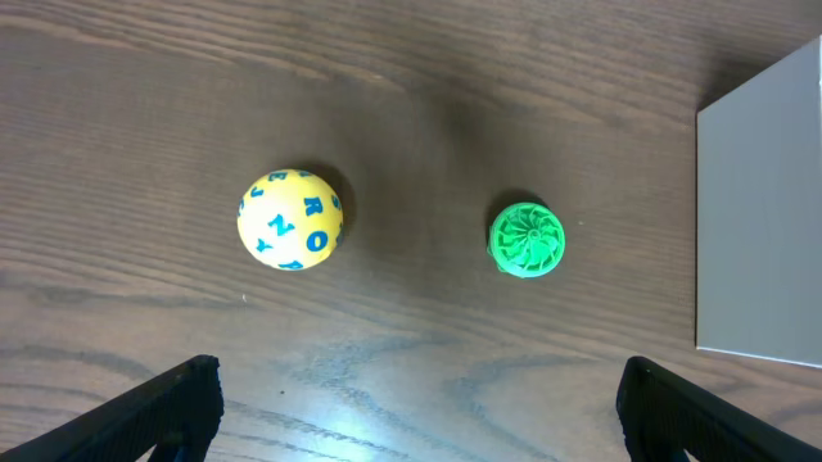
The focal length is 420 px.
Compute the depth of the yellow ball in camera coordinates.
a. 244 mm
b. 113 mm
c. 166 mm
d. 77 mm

a

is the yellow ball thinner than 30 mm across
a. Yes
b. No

b

